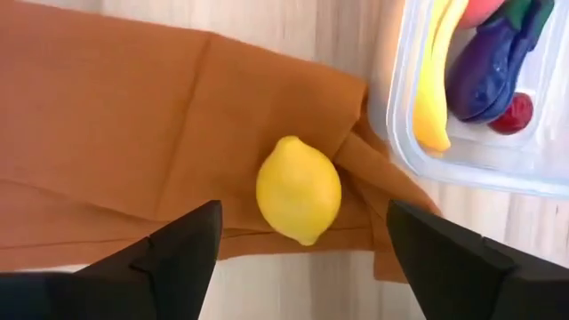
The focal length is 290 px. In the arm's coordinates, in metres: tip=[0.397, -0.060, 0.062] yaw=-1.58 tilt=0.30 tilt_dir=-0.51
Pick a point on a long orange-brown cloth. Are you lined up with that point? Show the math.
Long orange-brown cloth: pixel (133, 124)
Going straight down, the gripper lands at: (293, 194)
Gap right in the image ≈ -0.080 m
Gap up in the image ≈ 0.034 m
Image right, in the arm's axes = (cos(yaw), sin(yaw)) = (cos(-1.58), sin(-1.58)) = (-0.009, -1.000)
Image up, in the arm's axes = (-sin(yaw), cos(yaw)) = (1.000, -0.009)
Move = gap right × image right + gap up × image up = -0.080 × (-0.009, -1.000) + 0.034 × (1.000, -0.009) = (0.035, 0.080) m
Goal = tip + move = (0.397, -0.060) + (0.035, 0.080) = (0.432, 0.020) m
Length of the move = √(0.035² + 0.080²) = 0.087 m
Lined up (within 0.02 m)? 0.087 ≥ 0.02, so no
